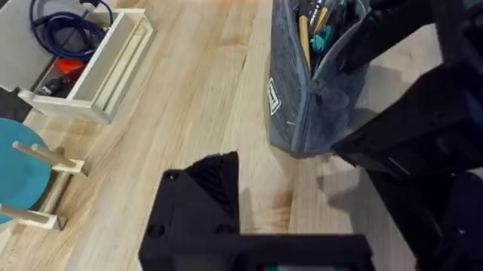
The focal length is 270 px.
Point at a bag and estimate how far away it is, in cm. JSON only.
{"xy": [311, 101], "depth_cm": 24.6}
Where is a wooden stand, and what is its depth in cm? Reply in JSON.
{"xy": [69, 166], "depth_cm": 33.3}
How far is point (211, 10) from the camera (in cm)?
45.2
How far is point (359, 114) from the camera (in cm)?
31.7
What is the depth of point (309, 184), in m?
0.289
